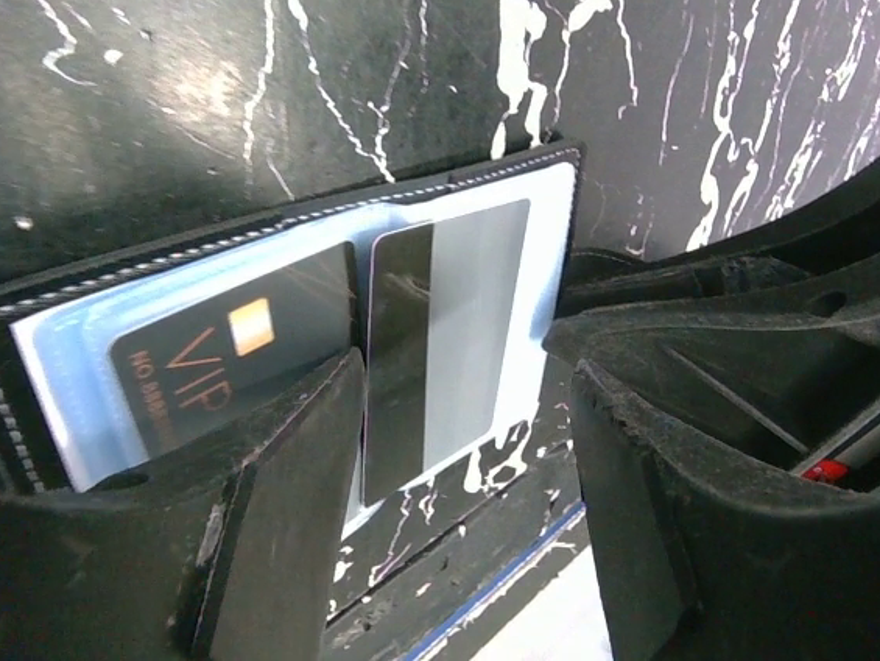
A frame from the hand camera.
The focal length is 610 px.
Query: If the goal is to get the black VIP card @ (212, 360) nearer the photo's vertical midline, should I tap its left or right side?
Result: left
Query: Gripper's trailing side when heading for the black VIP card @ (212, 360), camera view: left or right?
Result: right
